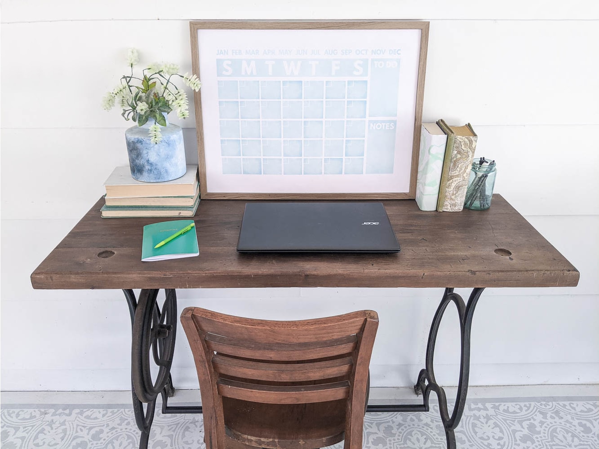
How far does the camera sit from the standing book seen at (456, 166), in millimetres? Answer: It's 1746 millimetres away.
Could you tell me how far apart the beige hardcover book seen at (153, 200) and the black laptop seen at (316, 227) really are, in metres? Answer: It's about 0.395 metres.
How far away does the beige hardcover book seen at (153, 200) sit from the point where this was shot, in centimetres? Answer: About 176.1 centimetres.
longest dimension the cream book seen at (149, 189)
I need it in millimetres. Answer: Somewhere around 221 millimetres.
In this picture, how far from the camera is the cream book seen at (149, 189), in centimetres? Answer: It's roughly 174.9 centimetres from the lens.
